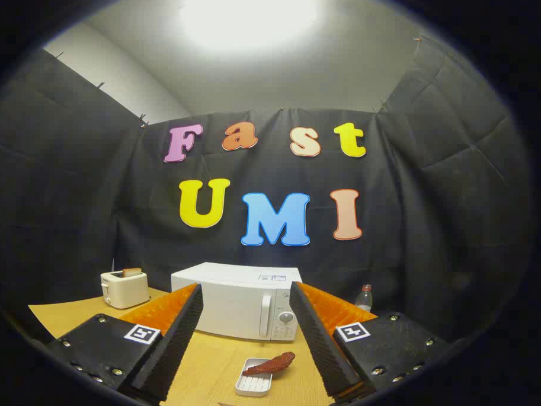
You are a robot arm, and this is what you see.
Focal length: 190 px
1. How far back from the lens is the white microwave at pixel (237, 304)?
I'd estimate 18.4 inches.
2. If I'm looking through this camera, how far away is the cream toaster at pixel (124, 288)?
The cream toaster at pixel (124, 288) sits about 21.1 inches away.
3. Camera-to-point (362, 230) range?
36.9 inches or so.
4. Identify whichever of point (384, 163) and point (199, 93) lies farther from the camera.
Point (199, 93) is more distant.
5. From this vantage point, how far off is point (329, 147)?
Roughly 42.9 inches.
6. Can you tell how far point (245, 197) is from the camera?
I'd say 40.6 inches.
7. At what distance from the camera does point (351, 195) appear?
I'd say 39.2 inches.
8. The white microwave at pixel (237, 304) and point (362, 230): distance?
approx 29.9 inches
